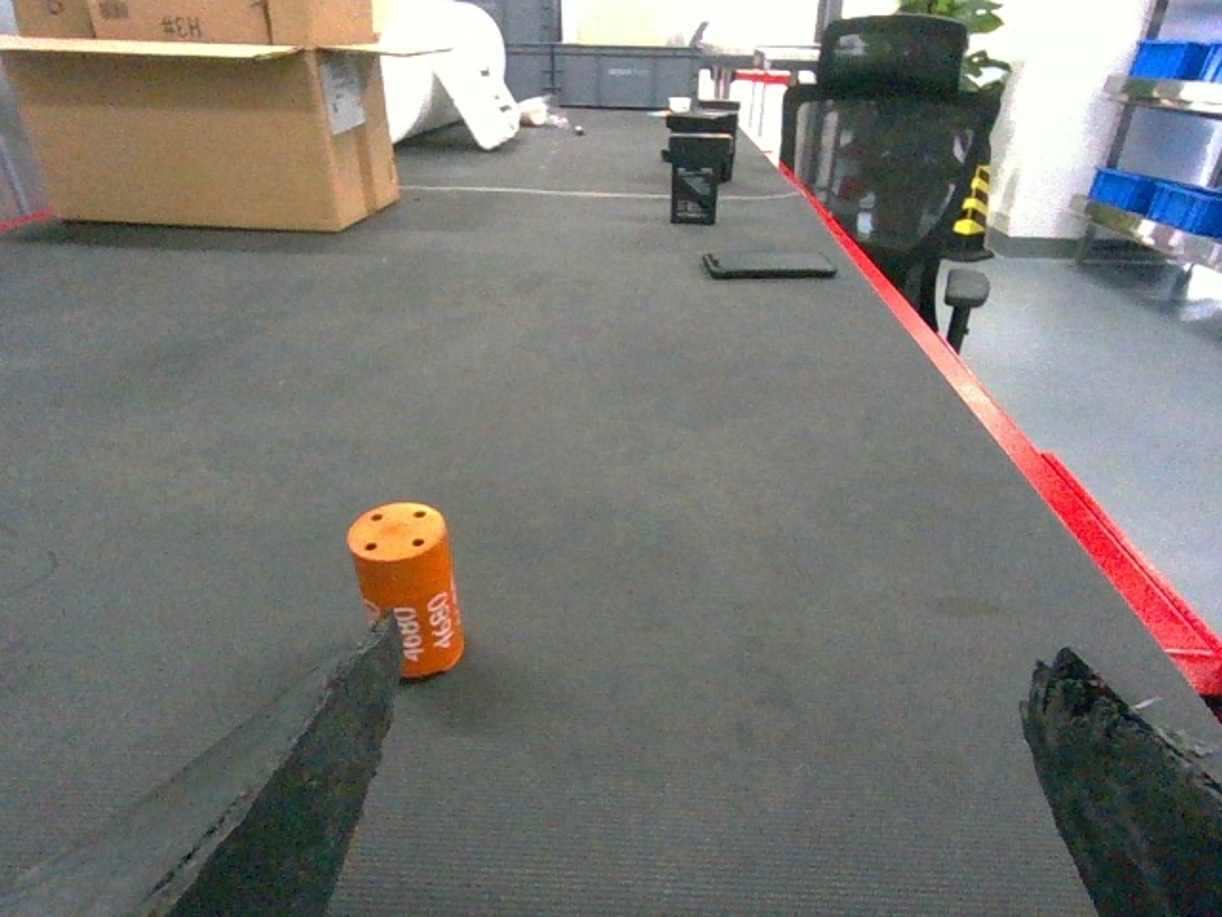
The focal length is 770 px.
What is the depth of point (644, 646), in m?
0.405
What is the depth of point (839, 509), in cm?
52.6
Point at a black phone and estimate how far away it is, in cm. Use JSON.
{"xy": [728, 266], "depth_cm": 99.7}
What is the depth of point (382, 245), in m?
1.093
